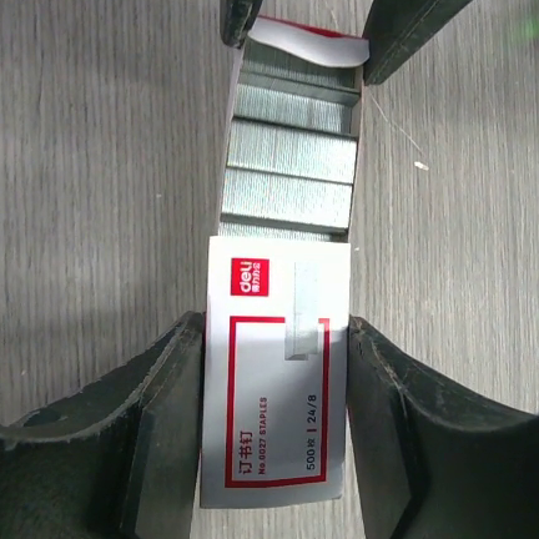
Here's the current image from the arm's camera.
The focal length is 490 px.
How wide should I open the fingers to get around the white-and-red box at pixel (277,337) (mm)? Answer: 36 mm.
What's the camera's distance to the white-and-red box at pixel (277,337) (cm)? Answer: 12.6 cm.
